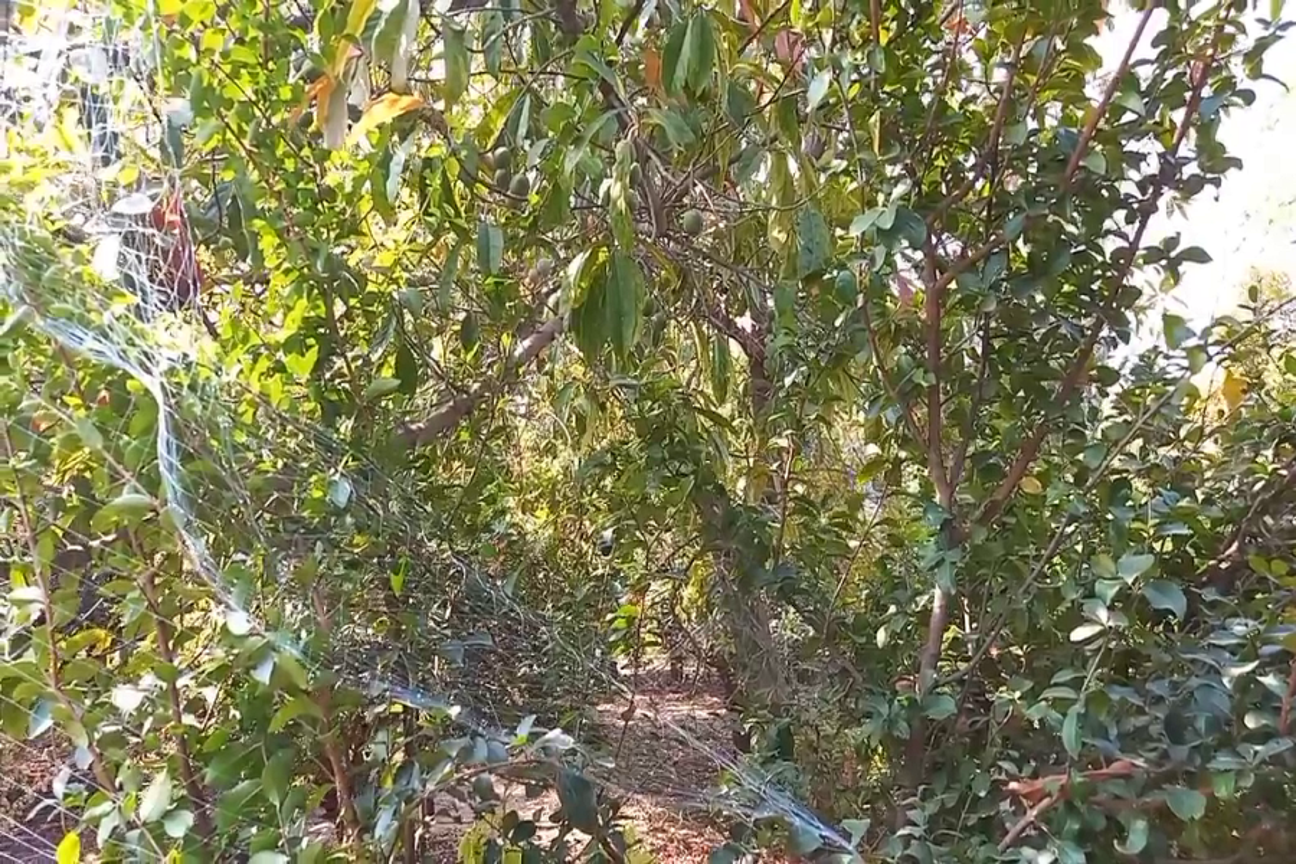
**Question:** Which one is farther, camera-wise: the green leaf at 624,300 or the thin branch at 1115,290?
**Answer:** The thin branch

**Question:** how long is the green leaf at 624,300 actually, not in the image
Report lengths in meters.
**Answer:** Approximately 0.16 metres

**Question:** check: width of the green leaf at 624,300 < 0.1 metres? Yes or no?
**Answer:** Yes

**Question:** Jaw opening for the thin branch at 1115,290? Report lengths in meters.
**Answer:** Approximately 0.02 metres

